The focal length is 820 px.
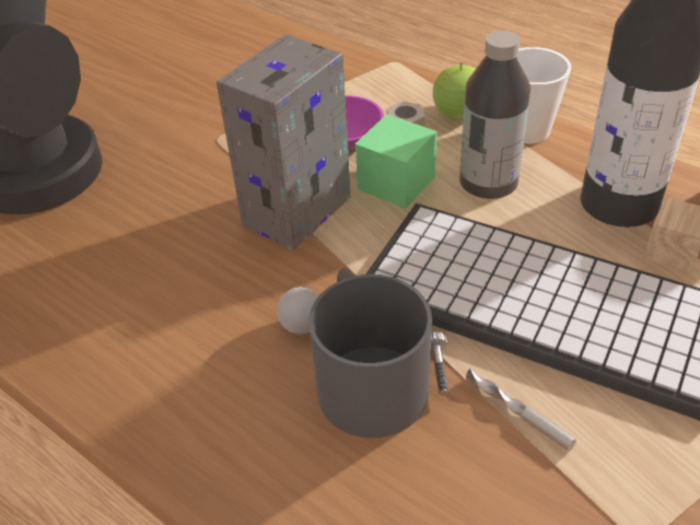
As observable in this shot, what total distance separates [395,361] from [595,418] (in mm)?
177

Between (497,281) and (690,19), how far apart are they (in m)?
0.259

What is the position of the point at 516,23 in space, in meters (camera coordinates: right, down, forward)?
(0.568, -0.814, 2.792)

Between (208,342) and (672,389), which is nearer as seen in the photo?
(672,389)

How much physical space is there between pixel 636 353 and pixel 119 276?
1.513ft

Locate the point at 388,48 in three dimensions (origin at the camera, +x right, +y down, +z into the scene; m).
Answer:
(0.129, -0.709, 2.712)

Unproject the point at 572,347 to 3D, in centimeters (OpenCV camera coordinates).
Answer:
(17.9, 6.8, 65.8)

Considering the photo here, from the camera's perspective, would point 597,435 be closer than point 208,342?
Yes

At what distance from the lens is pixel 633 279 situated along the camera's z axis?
2.324 ft

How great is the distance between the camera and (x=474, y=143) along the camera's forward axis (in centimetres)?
78.1

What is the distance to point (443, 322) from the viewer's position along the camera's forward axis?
69.1 cm

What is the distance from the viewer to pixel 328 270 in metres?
0.758

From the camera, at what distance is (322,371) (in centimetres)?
59.8

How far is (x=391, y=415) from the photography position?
60.8 cm

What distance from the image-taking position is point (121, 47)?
106.7cm

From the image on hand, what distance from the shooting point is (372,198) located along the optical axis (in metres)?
0.826

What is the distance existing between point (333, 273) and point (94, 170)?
0.295m

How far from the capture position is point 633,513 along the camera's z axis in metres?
0.573

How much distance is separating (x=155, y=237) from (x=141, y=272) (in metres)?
0.048

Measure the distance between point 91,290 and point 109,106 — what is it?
1.004 ft
